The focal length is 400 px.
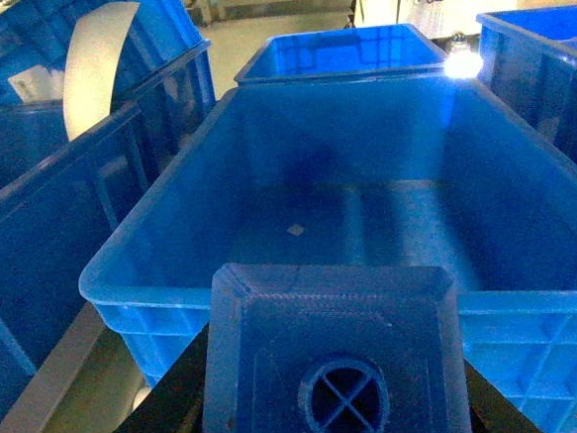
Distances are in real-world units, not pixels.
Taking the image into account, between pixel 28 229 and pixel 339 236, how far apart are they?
0.35 meters

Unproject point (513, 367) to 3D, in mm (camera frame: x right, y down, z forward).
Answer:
(123, 83, 215)

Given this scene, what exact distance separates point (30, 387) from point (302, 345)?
1.296 ft

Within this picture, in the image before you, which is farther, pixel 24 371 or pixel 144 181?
pixel 144 181

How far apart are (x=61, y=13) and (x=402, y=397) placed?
0.71 m

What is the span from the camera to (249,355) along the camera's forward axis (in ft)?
0.20

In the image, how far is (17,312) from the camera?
0.35 metres

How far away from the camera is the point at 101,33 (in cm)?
54.0

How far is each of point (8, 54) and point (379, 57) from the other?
745 millimetres

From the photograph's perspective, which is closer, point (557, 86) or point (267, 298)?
point (267, 298)

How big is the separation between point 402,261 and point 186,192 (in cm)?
26.6

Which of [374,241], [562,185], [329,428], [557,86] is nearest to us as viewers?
[329,428]

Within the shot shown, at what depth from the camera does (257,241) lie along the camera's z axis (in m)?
0.54

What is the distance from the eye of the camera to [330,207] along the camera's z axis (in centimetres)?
58.7

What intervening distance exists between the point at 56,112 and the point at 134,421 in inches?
26.00

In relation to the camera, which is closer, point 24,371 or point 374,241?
point 24,371

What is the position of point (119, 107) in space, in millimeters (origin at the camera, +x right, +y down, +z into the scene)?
(-238, -153, 567)

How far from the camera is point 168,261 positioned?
32.4 centimetres

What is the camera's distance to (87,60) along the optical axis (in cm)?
54.3

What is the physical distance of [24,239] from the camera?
36.6 centimetres

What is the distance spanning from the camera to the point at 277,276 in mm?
67

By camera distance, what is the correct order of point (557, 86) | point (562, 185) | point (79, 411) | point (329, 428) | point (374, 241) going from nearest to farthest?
1. point (329, 428)
2. point (562, 185)
3. point (79, 411)
4. point (374, 241)
5. point (557, 86)

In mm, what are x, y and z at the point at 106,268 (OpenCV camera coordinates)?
(-111, 31, 241)
